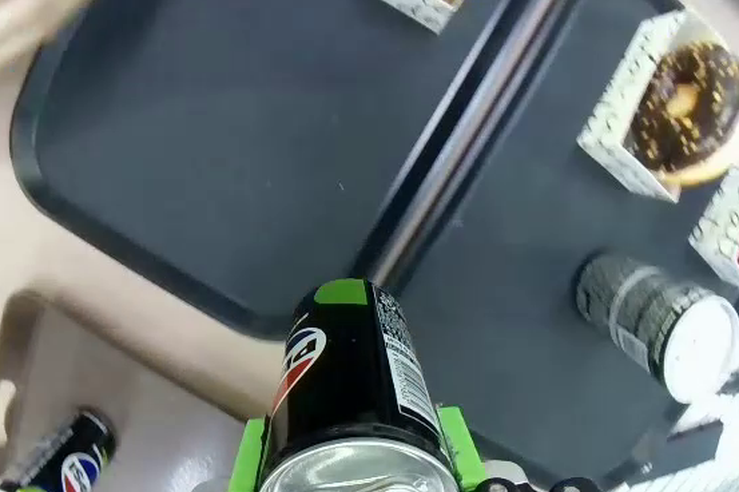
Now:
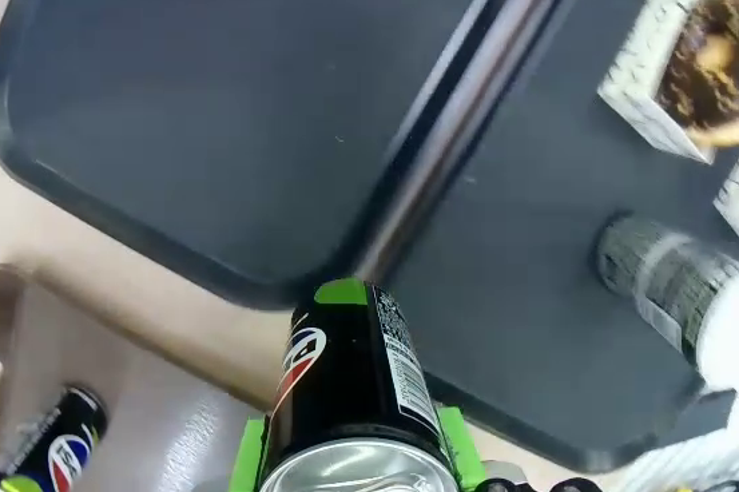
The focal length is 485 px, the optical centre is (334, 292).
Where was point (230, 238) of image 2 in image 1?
[240, 273]
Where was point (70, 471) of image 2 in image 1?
[80, 487]
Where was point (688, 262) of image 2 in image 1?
[656, 291]
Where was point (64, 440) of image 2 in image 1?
[76, 458]
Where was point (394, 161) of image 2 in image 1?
[391, 205]
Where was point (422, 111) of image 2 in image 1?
[417, 160]
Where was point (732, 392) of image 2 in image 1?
[719, 424]
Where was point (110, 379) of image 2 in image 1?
[120, 402]
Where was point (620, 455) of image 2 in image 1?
[608, 482]
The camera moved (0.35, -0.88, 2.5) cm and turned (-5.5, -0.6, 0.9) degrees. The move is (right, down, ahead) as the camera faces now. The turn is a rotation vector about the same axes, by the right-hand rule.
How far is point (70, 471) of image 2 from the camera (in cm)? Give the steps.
Same point in image 1: (80, 487)
Lens distortion: too large to triangulate
Depth by eye ≈ 26.0 cm
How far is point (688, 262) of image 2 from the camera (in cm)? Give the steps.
Same point in image 1: (656, 291)
Lens distortion: too large to triangulate
Depth by eye ≈ 17.7 cm
